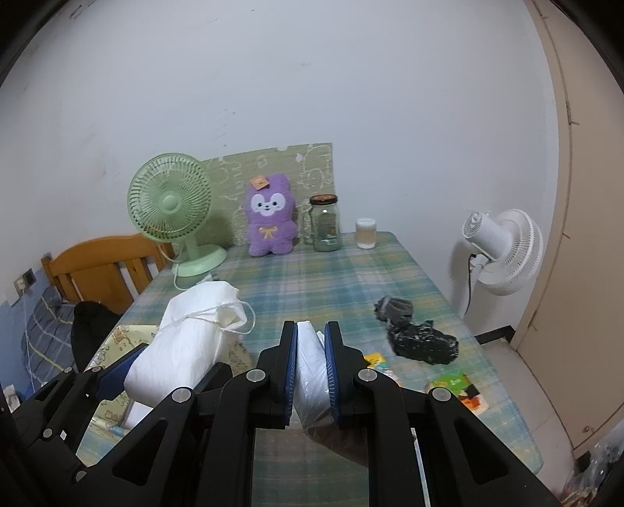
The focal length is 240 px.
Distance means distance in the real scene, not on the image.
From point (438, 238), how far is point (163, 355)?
0.843 m

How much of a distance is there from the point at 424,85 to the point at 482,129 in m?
0.259

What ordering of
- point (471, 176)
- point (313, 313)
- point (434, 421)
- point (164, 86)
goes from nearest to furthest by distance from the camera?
point (434, 421) < point (313, 313) < point (164, 86) < point (471, 176)

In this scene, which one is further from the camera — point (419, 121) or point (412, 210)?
point (412, 210)

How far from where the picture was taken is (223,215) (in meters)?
0.693

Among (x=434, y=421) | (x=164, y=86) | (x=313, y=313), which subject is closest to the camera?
(x=434, y=421)

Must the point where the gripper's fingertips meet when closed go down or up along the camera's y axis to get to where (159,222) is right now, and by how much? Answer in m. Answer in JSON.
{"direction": "up", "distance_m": 0.144}

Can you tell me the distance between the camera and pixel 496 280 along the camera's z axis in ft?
1.846

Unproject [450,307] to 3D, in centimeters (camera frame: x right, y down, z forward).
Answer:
(25.6, 7.1, 38.2)

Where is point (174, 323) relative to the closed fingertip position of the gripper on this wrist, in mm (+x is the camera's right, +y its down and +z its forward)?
(-86, -2, 3)

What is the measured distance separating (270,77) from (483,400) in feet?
2.658

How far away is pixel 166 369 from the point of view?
10.7 cm

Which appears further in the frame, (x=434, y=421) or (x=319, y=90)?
(x=319, y=90)

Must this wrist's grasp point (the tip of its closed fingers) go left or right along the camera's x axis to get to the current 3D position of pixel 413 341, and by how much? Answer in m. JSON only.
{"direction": "right", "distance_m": 0.139}

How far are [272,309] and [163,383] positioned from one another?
1.103 feet

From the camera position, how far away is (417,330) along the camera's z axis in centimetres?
29.8

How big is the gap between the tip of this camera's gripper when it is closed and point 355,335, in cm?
24.7

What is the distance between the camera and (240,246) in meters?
0.723

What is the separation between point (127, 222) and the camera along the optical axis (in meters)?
0.667

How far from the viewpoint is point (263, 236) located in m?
0.614

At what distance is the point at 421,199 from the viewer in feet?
2.250

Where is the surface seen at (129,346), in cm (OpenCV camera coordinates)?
(-26.2, 11.3, 26.3)

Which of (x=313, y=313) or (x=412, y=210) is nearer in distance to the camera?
(x=313, y=313)

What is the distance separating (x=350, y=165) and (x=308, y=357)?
2.107ft

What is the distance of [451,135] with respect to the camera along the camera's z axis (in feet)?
1.904

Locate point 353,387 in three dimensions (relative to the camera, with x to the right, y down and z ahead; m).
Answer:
(0.015, 0.040, 0.074)

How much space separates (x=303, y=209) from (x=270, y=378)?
65.3cm
